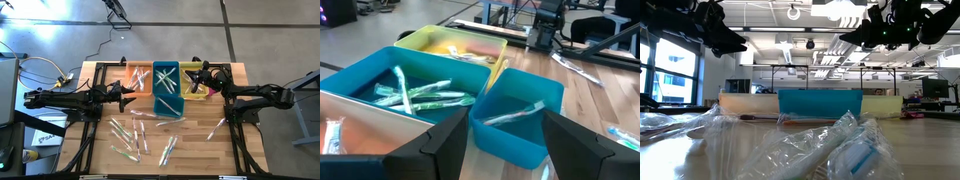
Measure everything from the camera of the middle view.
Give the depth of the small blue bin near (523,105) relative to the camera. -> ~41.1 centimetres
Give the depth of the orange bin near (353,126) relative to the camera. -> ~31.1 centimetres
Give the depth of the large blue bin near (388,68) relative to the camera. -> ~45.5 centimetres
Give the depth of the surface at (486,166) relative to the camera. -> ~28.9 centimetres
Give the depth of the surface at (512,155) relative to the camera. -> ~28.6 centimetres
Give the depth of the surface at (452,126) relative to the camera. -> ~8.1 centimetres
